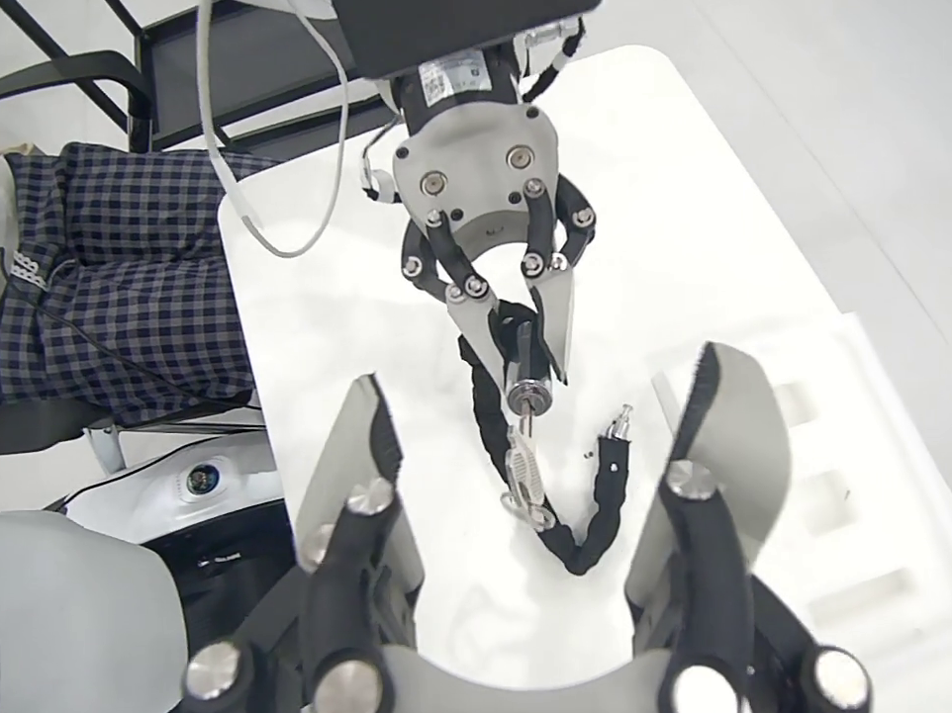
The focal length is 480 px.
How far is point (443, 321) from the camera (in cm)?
50.3
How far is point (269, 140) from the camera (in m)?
1.119
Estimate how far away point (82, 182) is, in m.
0.569
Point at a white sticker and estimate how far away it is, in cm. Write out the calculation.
Location: (464, 72)
Edges: (422, 85), (486, 68)
Size in the image = sqrt((486 - 422)**2 + (85 - 68)**2) = 66 px
True size ~ 3.0 cm
Distance from the camera = focal length * true size / size in the image = 480 * 3.0 / 66 = 21.8 cm
